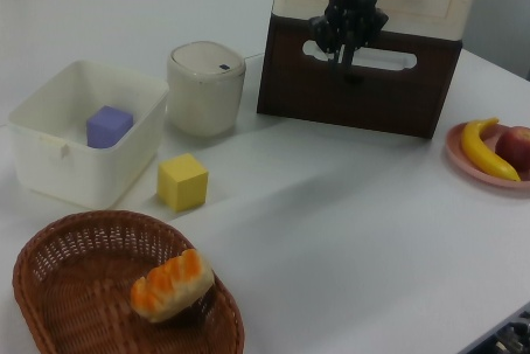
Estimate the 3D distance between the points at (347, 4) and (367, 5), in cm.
3.0
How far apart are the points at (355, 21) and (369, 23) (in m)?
0.04
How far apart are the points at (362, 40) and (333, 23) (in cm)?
7.4
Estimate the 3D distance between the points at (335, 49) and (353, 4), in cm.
9.6
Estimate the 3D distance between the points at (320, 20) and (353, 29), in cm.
6.2
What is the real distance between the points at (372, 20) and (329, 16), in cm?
8.5
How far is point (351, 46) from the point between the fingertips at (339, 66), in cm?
4.2
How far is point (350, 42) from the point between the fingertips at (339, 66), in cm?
4.5
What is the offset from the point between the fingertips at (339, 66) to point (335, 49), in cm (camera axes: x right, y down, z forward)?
-1.3, -2.2, -4.3
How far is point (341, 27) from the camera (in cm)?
111.1
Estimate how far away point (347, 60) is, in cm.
118.2
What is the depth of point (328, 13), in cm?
110.5
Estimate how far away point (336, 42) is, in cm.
113.3
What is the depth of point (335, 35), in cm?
112.9
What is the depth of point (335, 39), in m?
1.13
